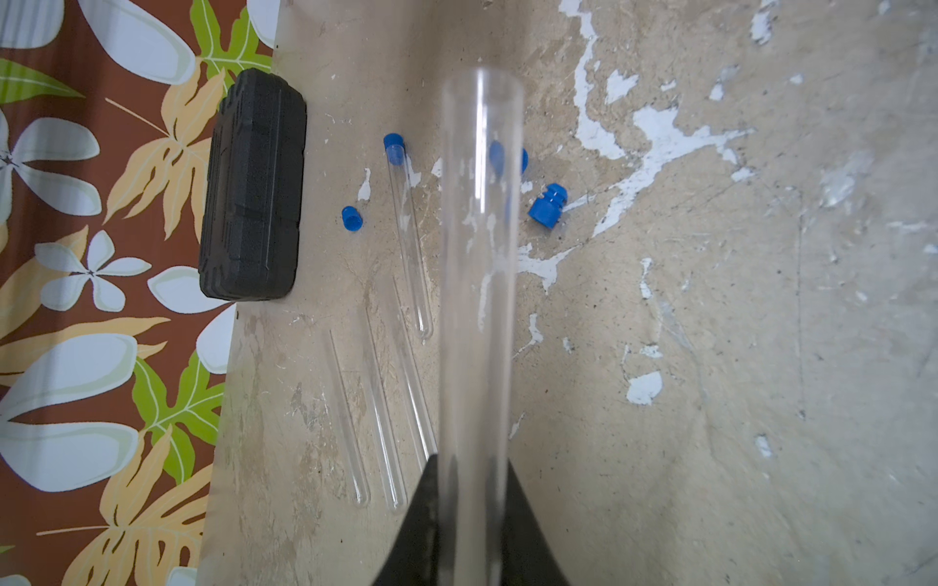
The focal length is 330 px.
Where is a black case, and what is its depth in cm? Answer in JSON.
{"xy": [249, 249], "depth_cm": 34.6}
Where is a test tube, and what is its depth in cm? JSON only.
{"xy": [408, 237], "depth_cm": 26.3}
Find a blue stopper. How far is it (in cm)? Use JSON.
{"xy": [545, 210], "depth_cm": 17.6}
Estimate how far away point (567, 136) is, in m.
0.18
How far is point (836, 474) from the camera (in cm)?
11.1
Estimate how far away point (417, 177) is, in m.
0.27
